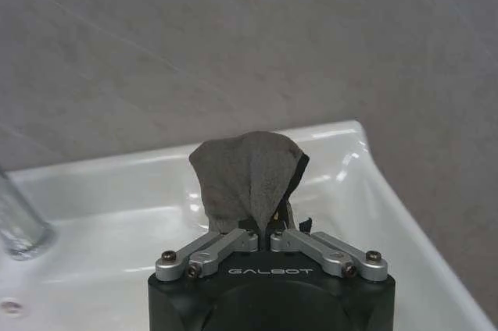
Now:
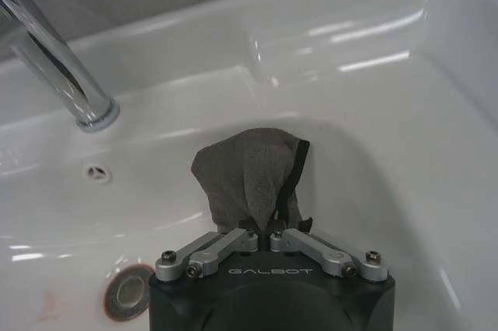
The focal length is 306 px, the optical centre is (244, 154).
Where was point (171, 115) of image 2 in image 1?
[100, 250]
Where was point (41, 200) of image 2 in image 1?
out of view
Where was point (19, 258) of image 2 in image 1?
out of view
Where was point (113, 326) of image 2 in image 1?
out of view
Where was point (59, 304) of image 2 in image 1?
out of view
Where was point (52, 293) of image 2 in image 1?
out of view
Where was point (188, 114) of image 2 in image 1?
[116, 251]
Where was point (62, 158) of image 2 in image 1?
out of view
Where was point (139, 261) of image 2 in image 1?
out of view
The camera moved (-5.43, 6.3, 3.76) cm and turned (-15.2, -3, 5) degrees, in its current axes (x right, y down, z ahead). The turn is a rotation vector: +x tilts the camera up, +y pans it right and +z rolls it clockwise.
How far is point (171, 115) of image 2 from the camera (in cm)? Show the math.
In image 1: (100, 250)
Lens distortion: small
With the camera's turn undone = (100, 250) rotated by (15.2, 3, -5) degrees = (130, 175)
Disparity in y = 175 - 115 = 60 px
Pixels from centre = 175 - 154 = 21 px
Depth = (focal length * move down - pixels from centre * move ahead) / disparity = (306 * 6.3 - 21 * 3.76) / 60 = (1927.8 - 78.96) / 60 = 1848.84 / 60 = 30.8 cm
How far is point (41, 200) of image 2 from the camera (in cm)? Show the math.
In image 1: out of view, so can't triangulate
Depth by eye ≈ 32.4 cm
